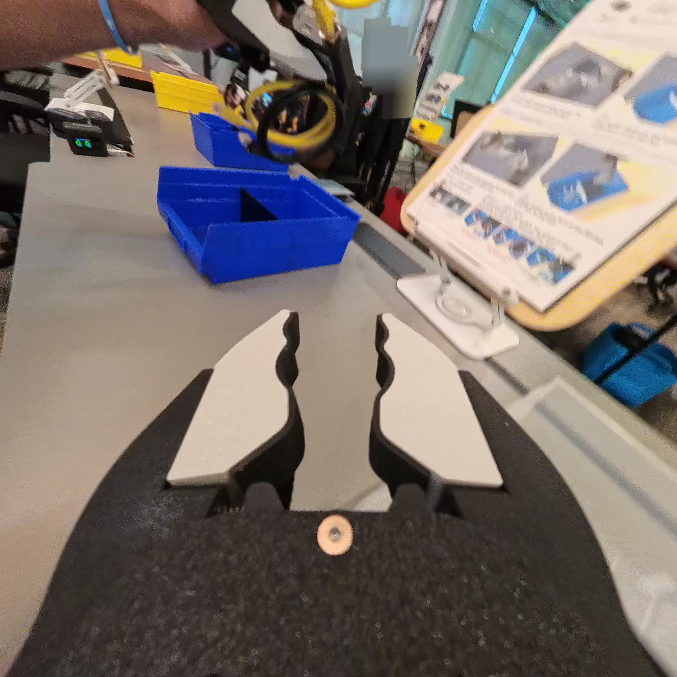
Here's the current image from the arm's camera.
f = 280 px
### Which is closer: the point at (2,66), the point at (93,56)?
The point at (2,66)

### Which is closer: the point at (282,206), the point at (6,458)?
The point at (6,458)

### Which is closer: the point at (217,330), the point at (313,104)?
The point at (217,330)

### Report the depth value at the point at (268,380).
About 3.4 in

